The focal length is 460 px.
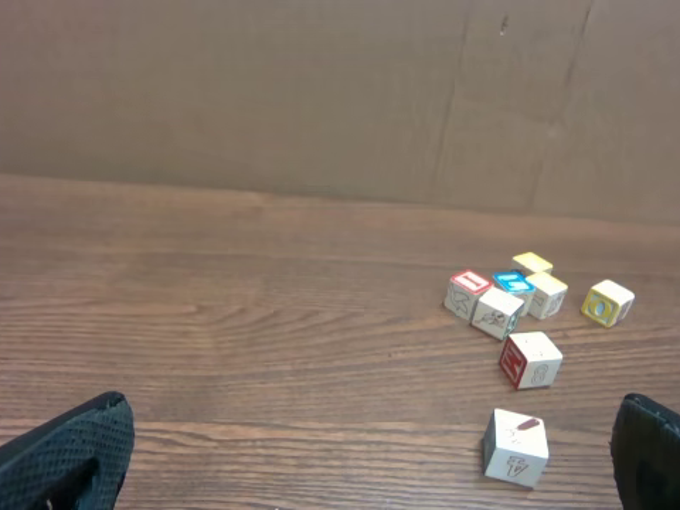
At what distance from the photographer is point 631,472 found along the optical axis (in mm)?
80

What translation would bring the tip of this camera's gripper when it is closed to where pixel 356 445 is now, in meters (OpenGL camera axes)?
(0.006, -0.085, -0.191)

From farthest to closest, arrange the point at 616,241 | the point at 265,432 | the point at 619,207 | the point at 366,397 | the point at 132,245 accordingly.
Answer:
the point at 619,207 → the point at 616,241 → the point at 132,245 → the point at 366,397 → the point at 265,432

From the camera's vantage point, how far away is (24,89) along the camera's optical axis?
0.557 m

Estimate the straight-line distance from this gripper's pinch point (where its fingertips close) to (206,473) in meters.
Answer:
0.205

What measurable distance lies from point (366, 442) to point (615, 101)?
21.18 inches

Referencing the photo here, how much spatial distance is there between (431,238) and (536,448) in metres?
0.310

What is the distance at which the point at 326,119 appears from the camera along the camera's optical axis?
1.885 feet

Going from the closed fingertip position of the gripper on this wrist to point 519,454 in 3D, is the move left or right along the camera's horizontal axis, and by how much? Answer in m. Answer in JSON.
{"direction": "right", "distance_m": 0.098}

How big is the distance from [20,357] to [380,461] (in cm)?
25.4

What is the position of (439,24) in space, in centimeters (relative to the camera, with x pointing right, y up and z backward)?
(11.5, 26.5, -52.1)

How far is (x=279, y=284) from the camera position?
0.432 m

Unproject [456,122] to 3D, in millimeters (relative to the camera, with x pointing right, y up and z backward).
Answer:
(149, 168, -577)

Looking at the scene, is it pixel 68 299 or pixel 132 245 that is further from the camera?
pixel 132 245

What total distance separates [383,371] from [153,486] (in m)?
0.166

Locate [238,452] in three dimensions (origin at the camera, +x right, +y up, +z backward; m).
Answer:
(-0.060, -0.117, -0.275)

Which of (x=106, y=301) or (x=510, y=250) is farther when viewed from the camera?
(x=510, y=250)

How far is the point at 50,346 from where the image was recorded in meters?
0.338

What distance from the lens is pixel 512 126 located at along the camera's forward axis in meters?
0.580

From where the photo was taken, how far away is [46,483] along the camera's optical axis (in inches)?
2.71

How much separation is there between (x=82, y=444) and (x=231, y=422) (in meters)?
0.231

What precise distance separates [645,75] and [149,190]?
2.087 ft

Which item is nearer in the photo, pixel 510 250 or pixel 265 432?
pixel 265 432

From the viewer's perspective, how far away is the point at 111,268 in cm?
42.9

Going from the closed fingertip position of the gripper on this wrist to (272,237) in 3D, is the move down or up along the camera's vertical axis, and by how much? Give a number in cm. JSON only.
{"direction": "up", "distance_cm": 5.3}

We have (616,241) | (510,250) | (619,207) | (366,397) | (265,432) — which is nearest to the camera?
(265,432)

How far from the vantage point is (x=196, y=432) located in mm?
284
